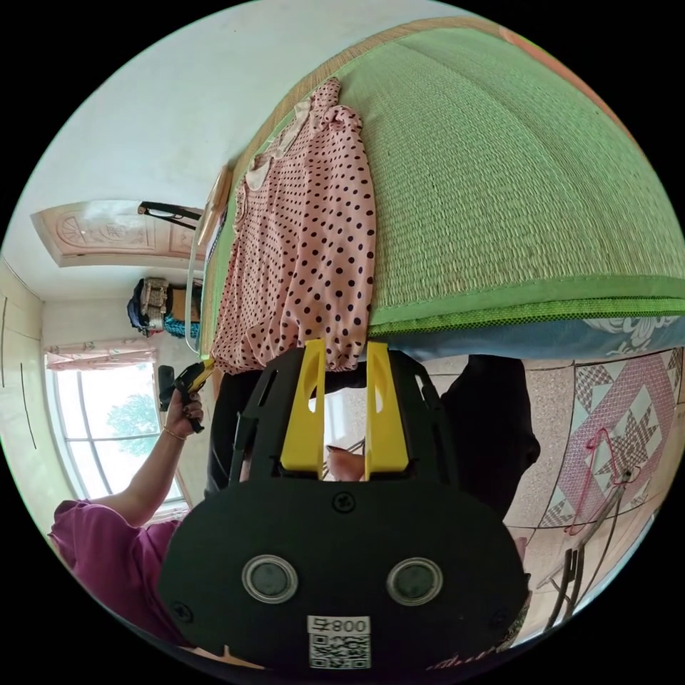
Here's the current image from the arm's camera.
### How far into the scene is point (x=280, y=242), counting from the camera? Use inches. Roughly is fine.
approx. 12 inches

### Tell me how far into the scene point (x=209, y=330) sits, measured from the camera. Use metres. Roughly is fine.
approx. 0.89 metres

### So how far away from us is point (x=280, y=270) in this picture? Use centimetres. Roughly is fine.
approx. 30 centimetres

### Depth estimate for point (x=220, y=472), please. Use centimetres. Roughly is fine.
approx. 38 centimetres

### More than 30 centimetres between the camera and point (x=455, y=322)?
no

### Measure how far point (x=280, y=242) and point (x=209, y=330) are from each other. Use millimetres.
approx. 832 millimetres

